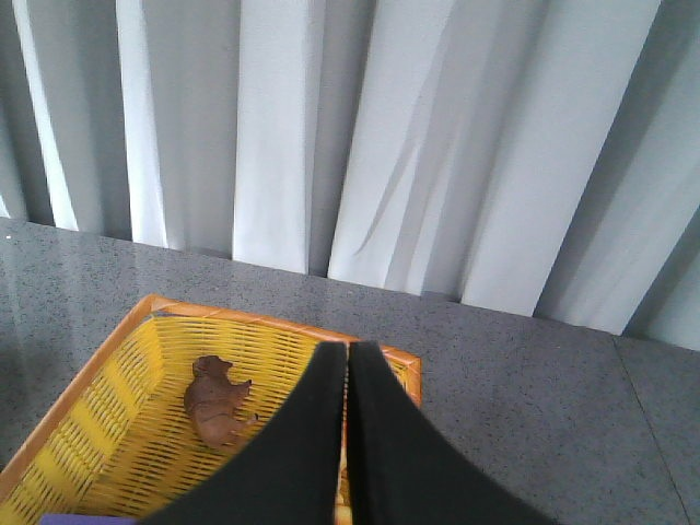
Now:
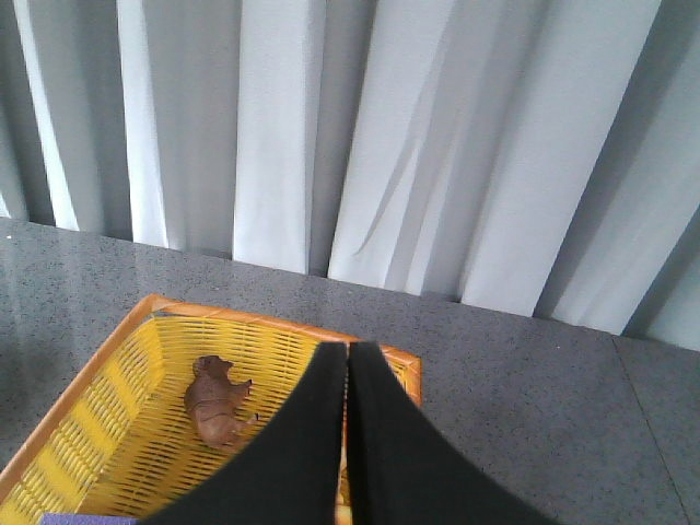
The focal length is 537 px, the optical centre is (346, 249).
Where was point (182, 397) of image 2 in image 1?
[181, 397]
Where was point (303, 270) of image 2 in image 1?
[303, 270]
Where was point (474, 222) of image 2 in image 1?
[474, 222]
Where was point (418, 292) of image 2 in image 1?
[418, 292]
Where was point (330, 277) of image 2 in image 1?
[330, 277]
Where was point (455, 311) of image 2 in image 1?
[455, 311]
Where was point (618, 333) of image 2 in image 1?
[618, 333]
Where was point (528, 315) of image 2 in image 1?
[529, 315]
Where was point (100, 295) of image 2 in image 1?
[99, 296]
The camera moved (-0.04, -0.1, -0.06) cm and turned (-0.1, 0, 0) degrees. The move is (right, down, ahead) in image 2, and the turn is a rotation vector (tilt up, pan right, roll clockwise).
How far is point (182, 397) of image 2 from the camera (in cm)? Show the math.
Same point in image 1: (181, 397)
Lens distortion: small
Without the rotation = (181, 397) rotated by (0.1, 0, 0) degrees = (181, 396)
Disparity in x = 181 - 182 = -1 px, too small to triangulate
Depth ~ 52.2 cm
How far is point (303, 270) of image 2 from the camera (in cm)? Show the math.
Same point in image 1: (303, 270)
Lens distortion: small
Without the rotation = (303, 270) rotated by (0.1, 0, 0) degrees = (303, 269)
Disparity in y = 269 - 270 = -1 px, too small to triangulate
Depth ~ 72.5 cm
